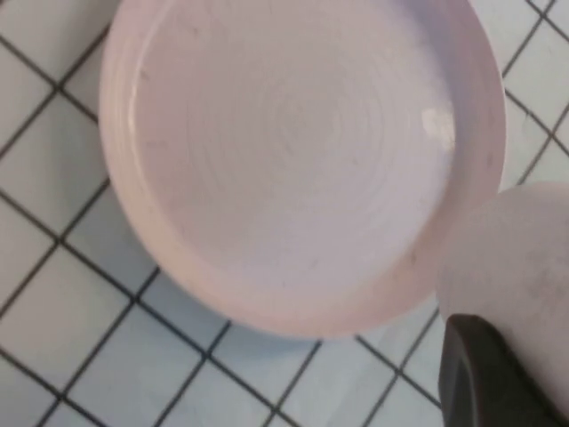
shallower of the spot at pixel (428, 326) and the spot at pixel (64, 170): spot at pixel (64, 170)
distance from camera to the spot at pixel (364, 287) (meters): 0.297
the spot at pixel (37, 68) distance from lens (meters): 0.268
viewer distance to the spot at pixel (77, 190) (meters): 0.272
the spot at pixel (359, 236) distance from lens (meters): 0.299
